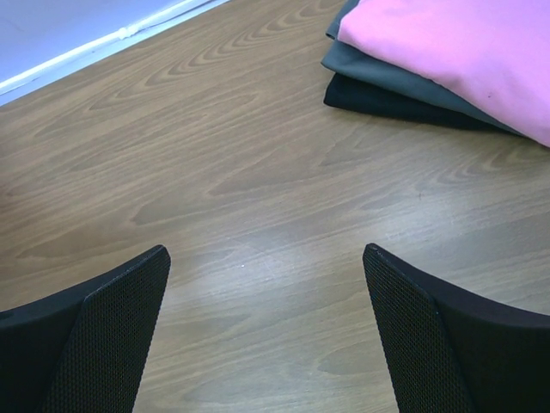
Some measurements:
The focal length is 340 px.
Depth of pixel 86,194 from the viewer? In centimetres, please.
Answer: 44.1 centimetres
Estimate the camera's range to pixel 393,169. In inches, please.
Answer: 13.6 inches
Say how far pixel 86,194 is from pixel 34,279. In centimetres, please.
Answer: 13.4 centimetres
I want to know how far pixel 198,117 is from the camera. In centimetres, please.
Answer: 41.2 centimetres
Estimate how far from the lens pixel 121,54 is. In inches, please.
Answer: 18.0 inches
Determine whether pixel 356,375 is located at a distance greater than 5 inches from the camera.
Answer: yes
